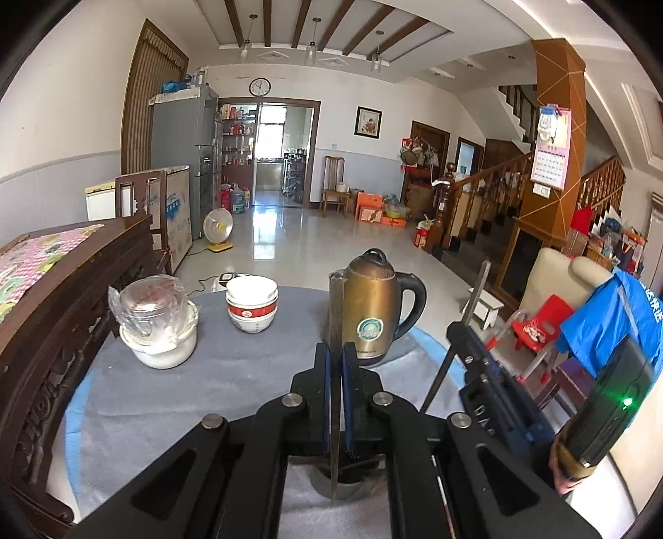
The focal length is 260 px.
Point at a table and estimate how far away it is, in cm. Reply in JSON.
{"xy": [232, 372], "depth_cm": 46.1}
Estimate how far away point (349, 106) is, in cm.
375.8
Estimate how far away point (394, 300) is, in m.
0.495
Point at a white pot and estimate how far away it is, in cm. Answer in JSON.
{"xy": [159, 348], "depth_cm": 37.3}
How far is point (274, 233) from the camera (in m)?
3.171
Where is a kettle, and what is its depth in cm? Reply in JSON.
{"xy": [374, 309], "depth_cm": 47.8}
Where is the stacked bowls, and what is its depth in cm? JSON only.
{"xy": [252, 302], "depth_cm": 51.8}
